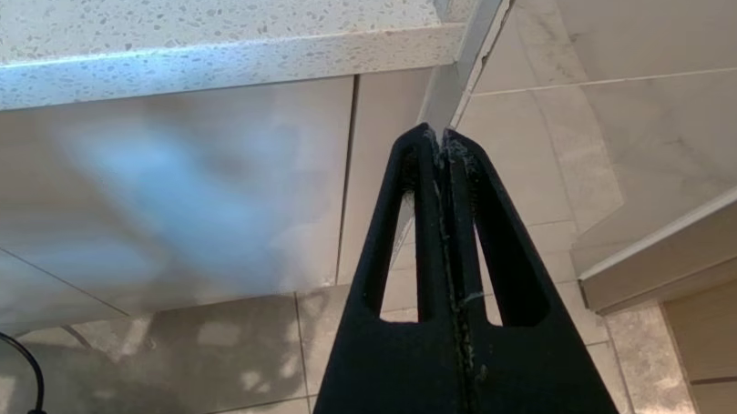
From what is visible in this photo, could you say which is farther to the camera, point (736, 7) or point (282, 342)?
point (282, 342)

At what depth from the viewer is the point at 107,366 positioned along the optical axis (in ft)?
3.32

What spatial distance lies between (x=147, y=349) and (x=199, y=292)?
17.8cm

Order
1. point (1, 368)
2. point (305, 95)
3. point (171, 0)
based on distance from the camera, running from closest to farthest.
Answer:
1. point (171, 0)
2. point (305, 95)
3. point (1, 368)

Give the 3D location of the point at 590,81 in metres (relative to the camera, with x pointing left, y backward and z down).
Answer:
(-0.139, -0.360, -0.078)

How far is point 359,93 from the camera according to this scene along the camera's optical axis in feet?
1.31

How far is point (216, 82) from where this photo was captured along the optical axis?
316 mm

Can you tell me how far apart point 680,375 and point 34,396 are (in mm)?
1127

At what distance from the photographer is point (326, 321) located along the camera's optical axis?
3.419 feet

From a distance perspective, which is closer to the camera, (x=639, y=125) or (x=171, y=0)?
(x=171, y=0)

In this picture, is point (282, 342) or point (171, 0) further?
point (282, 342)

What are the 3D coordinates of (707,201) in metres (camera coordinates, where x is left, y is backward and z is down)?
(-0.392, -0.668, -0.006)

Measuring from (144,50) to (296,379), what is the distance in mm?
821

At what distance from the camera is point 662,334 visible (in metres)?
1.08

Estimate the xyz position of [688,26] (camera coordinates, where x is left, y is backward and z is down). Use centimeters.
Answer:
(-17.7, -31.5, -10.0)

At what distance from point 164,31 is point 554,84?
0.23m

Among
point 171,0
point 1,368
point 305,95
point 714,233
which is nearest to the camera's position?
point 171,0

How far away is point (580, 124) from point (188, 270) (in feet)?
1.85

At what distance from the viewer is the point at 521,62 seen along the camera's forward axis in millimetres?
322

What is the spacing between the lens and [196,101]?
1.228ft

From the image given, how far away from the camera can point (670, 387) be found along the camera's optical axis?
1072 mm

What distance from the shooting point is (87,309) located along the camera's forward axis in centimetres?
92.5

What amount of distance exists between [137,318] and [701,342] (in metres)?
0.97
